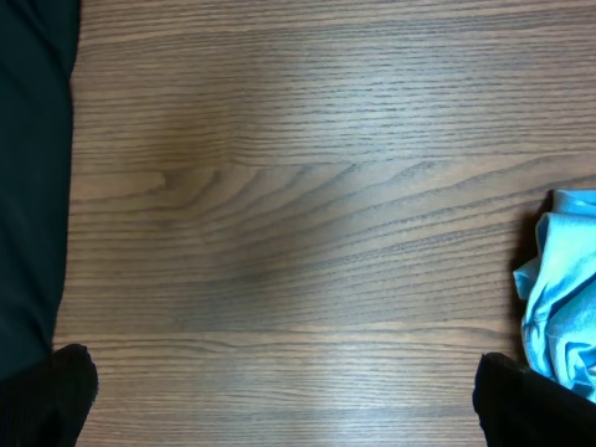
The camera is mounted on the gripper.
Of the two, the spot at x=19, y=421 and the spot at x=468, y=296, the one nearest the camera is the spot at x=19, y=421.
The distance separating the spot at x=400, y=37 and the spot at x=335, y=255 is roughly 15.2 cm.
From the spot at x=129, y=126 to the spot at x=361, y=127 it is 16.0 cm.
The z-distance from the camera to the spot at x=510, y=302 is 30.2 cm.
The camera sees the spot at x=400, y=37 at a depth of 26.5 cm.
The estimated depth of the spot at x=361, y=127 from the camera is 27.6 cm.
